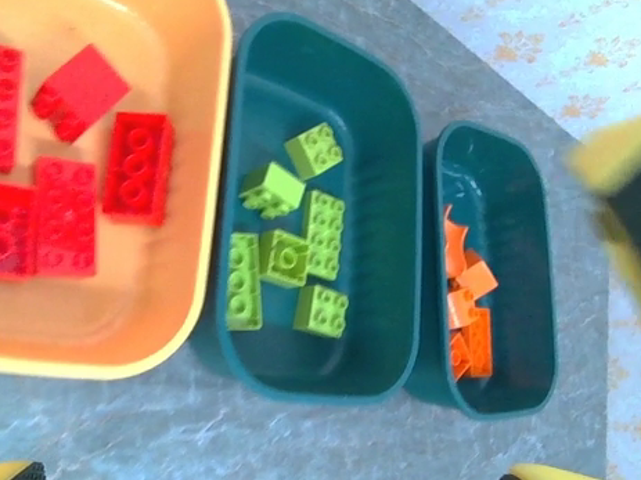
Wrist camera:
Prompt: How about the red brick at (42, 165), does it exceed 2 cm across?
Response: yes

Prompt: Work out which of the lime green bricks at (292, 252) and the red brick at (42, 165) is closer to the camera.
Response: the red brick

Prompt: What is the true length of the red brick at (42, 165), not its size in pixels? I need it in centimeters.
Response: approximately 6.2 cm

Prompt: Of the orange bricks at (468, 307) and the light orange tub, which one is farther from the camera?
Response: the orange bricks

